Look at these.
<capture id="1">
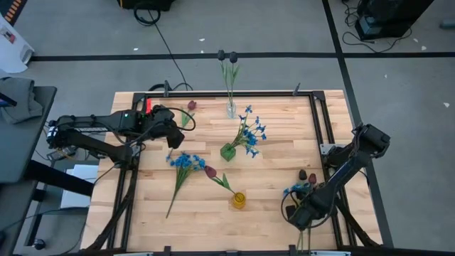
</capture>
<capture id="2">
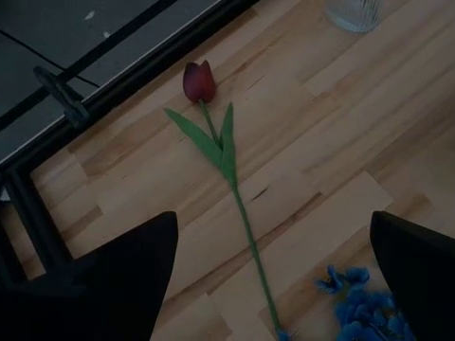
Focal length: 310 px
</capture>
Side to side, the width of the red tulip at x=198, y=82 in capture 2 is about 0.034 meters.
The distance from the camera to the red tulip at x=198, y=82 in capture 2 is 0.344 meters.
